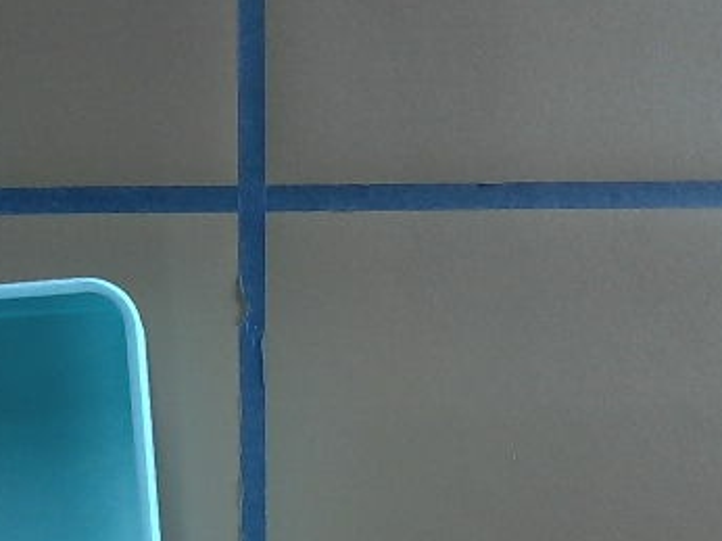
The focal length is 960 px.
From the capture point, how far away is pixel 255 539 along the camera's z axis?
0.37 metres

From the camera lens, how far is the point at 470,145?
0.38m

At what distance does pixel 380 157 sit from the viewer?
379 mm

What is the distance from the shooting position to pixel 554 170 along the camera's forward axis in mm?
388

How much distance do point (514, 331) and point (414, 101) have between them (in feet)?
0.32

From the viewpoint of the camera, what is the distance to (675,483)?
0.39 m

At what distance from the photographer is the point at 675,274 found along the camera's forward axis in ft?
1.29

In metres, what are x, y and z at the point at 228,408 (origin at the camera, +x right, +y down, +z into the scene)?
(-0.051, 0.054, 0.370)

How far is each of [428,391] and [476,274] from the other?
4.9cm

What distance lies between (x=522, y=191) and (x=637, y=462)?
0.12 metres

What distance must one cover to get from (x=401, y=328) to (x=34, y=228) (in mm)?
147

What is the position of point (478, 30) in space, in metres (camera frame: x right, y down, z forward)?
(0.044, -0.091, 0.384)

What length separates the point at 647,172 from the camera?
15.46 inches

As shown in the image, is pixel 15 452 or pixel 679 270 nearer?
pixel 15 452

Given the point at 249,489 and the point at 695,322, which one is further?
the point at 695,322

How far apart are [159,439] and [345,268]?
9.8cm

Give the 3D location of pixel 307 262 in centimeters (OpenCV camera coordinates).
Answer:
(-2.1, -0.3, 37.5)

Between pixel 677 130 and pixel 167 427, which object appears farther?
pixel 677 130

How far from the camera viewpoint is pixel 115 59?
36.5 cm

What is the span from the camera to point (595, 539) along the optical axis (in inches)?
15.33

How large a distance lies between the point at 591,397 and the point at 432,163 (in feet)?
0.36
